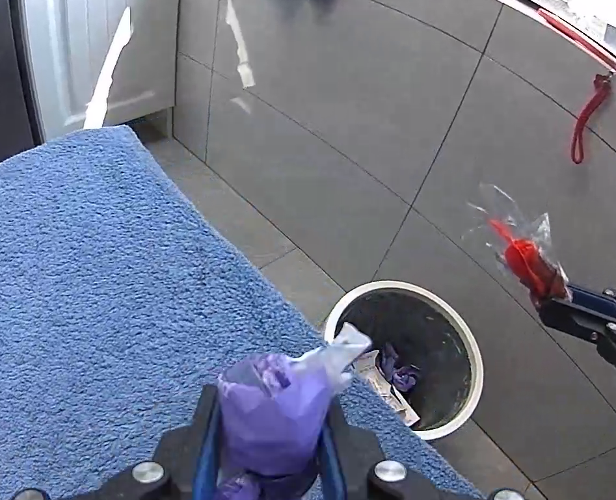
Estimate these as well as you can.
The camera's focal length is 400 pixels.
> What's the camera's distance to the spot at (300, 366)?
Approx. 100 millimetres.
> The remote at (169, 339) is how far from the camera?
I don't see the remote anywhere in the frame.
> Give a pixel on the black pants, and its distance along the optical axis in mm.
I don't see any black pants in this image.
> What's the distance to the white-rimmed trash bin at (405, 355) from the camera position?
Approx. 667 millimetres.
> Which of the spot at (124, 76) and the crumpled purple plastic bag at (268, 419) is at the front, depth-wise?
The crumpled purple plastic bag at (268, 419).
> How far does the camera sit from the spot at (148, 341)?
Approx. 244 millimetres.
